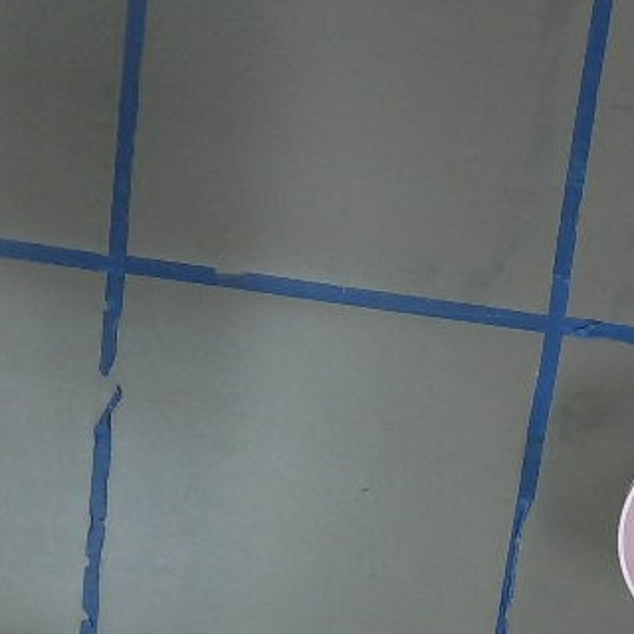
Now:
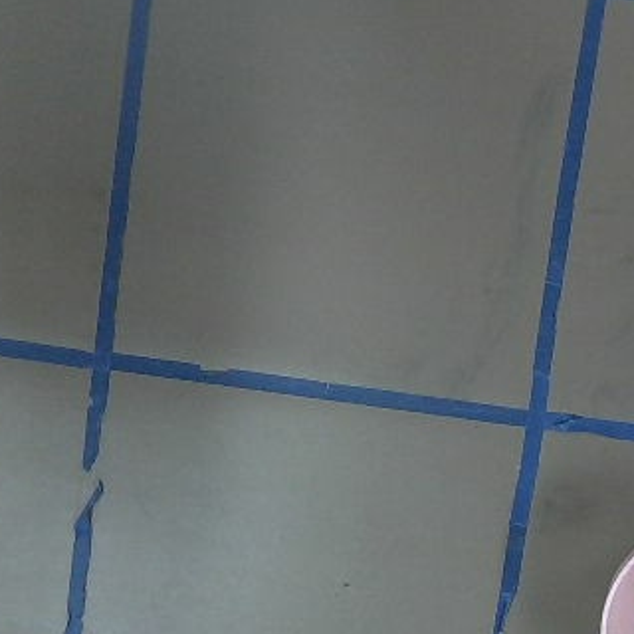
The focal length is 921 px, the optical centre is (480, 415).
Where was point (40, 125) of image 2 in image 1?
[46, 19]
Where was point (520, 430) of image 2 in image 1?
[538, 336]
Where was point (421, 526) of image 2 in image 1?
[438, 431]
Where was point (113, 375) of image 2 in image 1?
[128, 278]
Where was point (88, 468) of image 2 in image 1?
[105, 373]
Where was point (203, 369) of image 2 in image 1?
[218, 272]
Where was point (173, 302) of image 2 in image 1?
[186, 203]
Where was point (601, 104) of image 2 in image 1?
out of view
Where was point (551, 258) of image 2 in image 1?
[572, 157]
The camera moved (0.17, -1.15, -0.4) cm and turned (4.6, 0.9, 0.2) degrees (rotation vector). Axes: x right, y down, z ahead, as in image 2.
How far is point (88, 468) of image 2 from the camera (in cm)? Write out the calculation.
Match in image 1: (105, 373)
Lens distortion: small
Corrected for the turn = (105, 373) rotated by (-4.6, -0.9, -0.2) degrees = (88, 448)
Disparity in y = 448 - 468 = -20 px
Pixels from centre = 448 - 415 = 33 px
Depth = (focal length · move down - pixels from centre · move ahead) / disparity = (921 · (-1.15) - 33 · (-0.4)) / (-20) = (-1059.15 - (-13.2)) / (-20) = -1045.95 / (-20) = 52.3 cm
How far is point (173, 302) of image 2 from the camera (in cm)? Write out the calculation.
Match in image 1: (186, 203)
Lens distortion: small
Corrected for the turn = (186, 203) rotated by (-4.6, -0.9, -0.2) degrees = (174, 280)
Disparity in y = 280 - 302 = -22 px
Pixels from centre = 280 - 415 = -135 px
Depth = (focal length · move down - pixels from centre · move ahead) / disparity = (921 · (-1.15) - (-135) · (-0.4)) / (-22) = (-1059.15 - 54) / (-22) = -1113.15 / (-22) = 50.6 cm
